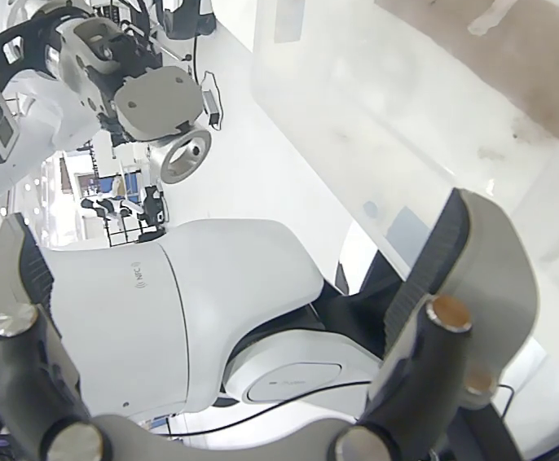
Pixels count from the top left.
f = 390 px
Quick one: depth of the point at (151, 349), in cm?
Around 43.0 centimeters.
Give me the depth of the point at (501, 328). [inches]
It's 3.5 inches away.
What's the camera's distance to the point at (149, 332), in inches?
It's roughly 17.0 inches from the lens.
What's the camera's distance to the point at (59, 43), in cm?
It's 26.3 centimeters away.
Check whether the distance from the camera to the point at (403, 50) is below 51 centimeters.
Yep
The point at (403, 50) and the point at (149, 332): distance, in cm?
I get 37.9 centimeters.
